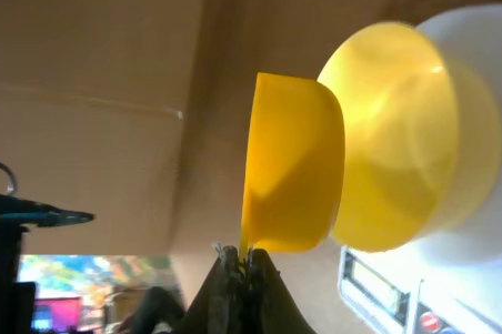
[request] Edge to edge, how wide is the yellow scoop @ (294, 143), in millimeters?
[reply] 30 millimeters, roughly.
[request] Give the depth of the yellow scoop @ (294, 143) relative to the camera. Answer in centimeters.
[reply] Close to 11 centimeters.
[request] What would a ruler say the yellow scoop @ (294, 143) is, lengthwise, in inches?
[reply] Maybe 2 inches.
